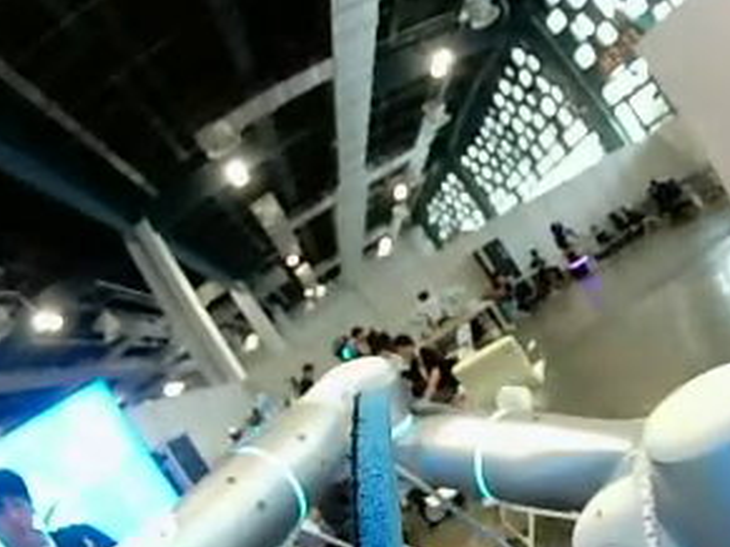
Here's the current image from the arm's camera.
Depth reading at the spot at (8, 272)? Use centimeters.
548

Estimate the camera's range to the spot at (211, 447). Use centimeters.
552

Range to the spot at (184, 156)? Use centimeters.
643

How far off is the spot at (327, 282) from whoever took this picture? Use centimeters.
837

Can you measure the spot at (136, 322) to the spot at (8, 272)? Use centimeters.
214

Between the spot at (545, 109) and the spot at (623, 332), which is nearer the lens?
spot at (623, 332)

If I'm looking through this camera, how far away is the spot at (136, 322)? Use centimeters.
712

